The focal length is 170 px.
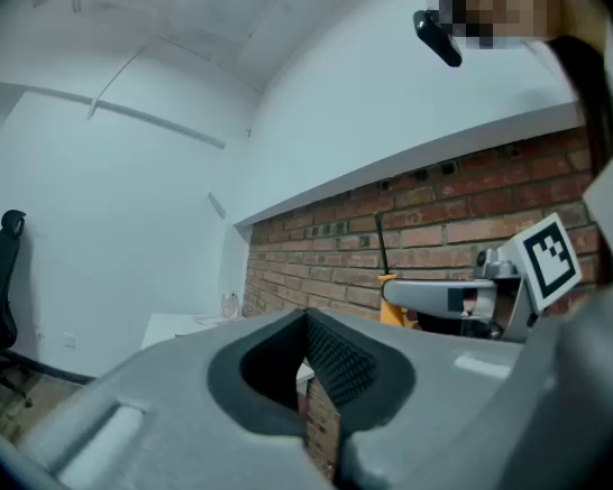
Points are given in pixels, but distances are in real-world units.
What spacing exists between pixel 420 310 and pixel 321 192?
518 millimetres

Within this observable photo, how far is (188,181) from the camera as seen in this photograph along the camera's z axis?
1.115 metres

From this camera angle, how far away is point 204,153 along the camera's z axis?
3.929ft

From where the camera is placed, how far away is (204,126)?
44.80 inches

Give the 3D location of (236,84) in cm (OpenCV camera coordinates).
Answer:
(-77.8, -173.9, 130.4)

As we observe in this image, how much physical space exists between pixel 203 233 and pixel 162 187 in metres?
0.477

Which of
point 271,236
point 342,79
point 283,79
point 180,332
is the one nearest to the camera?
point 342,79

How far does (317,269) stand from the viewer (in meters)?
0.684

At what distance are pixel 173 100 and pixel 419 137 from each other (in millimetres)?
1836

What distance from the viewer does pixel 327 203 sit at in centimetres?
69.7

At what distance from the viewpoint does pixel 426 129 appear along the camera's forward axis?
10.88 inches

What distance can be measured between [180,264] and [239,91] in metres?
1.833

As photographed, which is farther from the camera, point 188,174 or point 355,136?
point 188,174

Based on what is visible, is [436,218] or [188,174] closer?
[436,218]

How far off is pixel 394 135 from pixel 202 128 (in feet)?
5.110

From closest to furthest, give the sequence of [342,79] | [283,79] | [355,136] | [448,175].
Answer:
[448,175], [355,136], [342,79], [283,79]

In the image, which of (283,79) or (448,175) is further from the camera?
(283,79)

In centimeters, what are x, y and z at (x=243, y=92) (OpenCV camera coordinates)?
(-70.1, -165.2, 136.1)

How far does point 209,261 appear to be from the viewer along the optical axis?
121.1 cm

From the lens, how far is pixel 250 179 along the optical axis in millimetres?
1065

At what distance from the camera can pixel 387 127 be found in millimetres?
352

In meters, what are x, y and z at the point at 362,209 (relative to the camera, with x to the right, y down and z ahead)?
(0.194, -0.123, 0.563)

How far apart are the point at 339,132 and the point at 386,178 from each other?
22.0 centimetres
